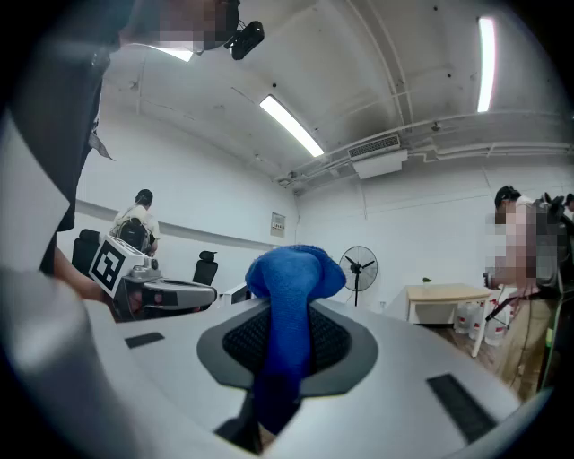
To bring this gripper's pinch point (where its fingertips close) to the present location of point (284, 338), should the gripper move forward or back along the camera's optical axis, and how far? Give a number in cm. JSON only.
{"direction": "back", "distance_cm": 2.3}

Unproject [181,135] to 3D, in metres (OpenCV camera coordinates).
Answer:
(-1.916, -1.678, 1.741)

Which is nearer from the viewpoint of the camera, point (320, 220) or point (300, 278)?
point (300, 278)

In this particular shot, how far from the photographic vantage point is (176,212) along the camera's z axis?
1747mm

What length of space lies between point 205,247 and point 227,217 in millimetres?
675

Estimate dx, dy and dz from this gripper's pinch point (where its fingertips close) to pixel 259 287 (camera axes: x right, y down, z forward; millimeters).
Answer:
(-19, -4, 4)

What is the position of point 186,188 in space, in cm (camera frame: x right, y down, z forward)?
(-168.3, -68.2, 187.2)

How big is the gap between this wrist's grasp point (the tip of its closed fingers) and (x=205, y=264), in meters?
2.304

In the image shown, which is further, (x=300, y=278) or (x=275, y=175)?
(x=275, y=175)

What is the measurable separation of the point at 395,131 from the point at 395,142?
196 mm

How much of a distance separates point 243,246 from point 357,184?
2.842 metres

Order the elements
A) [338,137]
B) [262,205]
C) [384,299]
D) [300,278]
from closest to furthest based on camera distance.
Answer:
[300,278], [384,299], [338,137], [262,205]

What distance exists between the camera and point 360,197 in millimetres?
2721

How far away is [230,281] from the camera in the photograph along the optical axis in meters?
2.382

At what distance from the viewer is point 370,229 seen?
8.030ft

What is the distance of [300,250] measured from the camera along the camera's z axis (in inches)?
4.74

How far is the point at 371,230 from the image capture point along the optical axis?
2.431 m

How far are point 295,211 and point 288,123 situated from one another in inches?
97.66

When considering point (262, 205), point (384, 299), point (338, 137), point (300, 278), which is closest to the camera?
point (300, 278)

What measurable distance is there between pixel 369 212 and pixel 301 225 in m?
1.755

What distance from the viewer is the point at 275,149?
259.1 centimetres

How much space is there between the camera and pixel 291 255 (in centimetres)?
11.4

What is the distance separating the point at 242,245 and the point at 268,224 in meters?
0.781

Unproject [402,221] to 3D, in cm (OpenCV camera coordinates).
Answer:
(205.4, -15.1, 206.1)

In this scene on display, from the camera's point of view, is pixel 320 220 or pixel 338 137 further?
pixel 320 220

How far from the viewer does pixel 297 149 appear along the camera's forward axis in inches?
100.95

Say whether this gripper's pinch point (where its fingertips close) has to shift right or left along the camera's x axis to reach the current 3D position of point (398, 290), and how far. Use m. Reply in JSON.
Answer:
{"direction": "right", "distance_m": 1.888}
